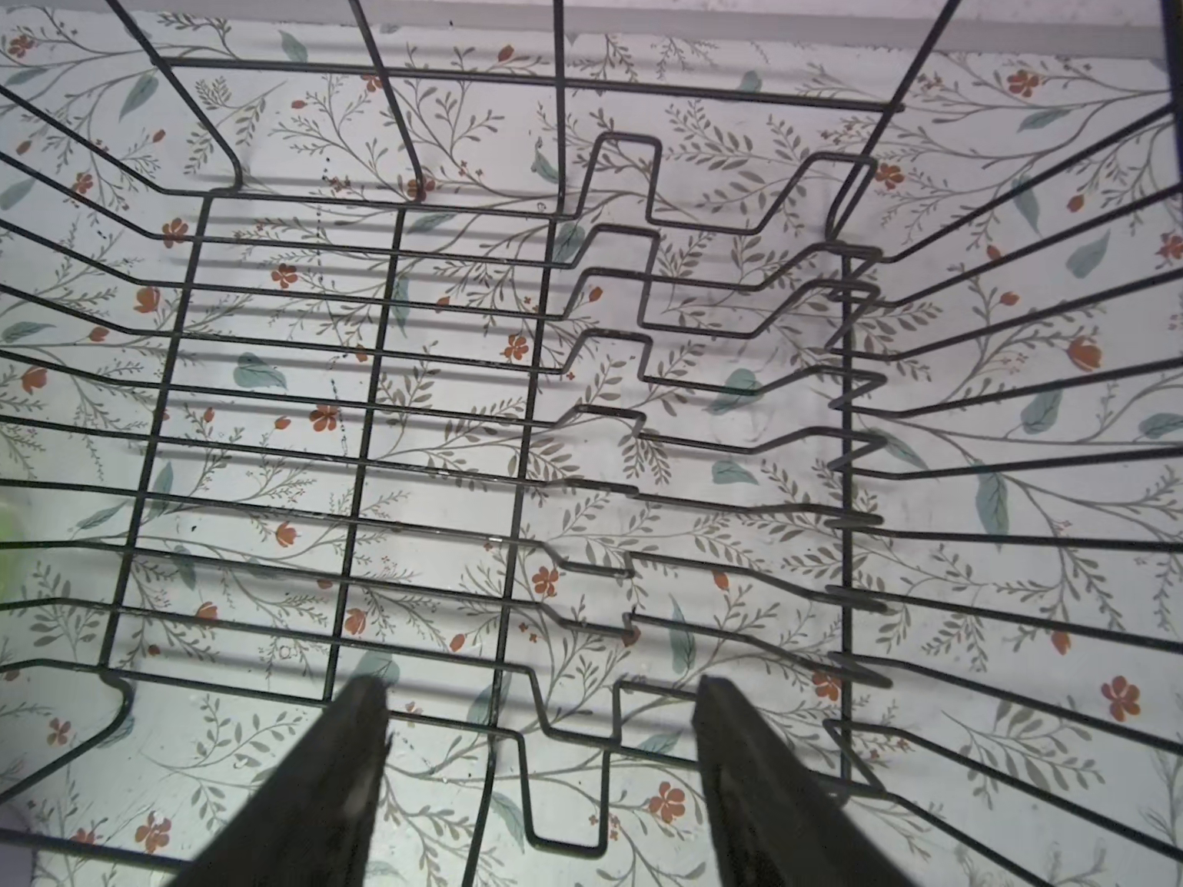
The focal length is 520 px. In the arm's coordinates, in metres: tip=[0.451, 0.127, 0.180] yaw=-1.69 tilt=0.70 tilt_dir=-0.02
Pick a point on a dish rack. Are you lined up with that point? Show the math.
Dish rack: pixel (370, 222)
Going straight down, the gripper lands at: (563, 602)
Gap right in the picture ≈ -0.108 m
Gap up in the picture ≈ 0.195 m
Picture right, in the arm's axes = (cos(yaw), sin(yaw)) = (cos(-1.69), sin(-1.69)) = (-0.119, -0.993)
Picture up, in the arm's axes = (-sin(yaw), cos(yaw)) = (0.993, -0.119)
Move = gap right * picture right + gap up * picture up = -0.108 * (-0.119, -0.993) + 0.195 * (0.993, -0.119) = (0.206, 0.084) m
New position = tip + move = (0.451, 0.127) + (0.206, 0.084) = (0.657, 0.211) m
Distance to move = sqrt(0.206^2 + 0.084^2) = 0.222 m
Lined up (within 0.02 m)? 0.222 >= 0.02, so no
